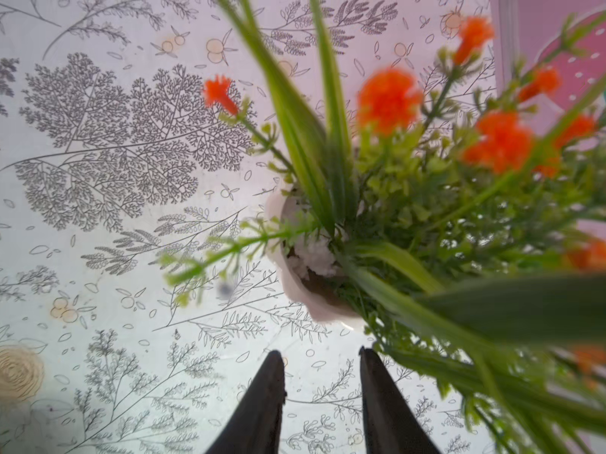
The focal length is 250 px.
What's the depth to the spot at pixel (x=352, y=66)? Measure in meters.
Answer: It's about 0.186 meters away.
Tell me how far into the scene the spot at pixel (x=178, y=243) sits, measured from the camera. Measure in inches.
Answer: It's roughly 7.4 inches from the lens.
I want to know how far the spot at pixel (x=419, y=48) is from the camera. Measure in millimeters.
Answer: Around 189 millimeters.
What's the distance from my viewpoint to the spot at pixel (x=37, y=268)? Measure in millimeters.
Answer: It's 182 millimeters away.
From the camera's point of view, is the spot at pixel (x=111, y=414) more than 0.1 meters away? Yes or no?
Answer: yes
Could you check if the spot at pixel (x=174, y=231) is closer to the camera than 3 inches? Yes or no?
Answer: no
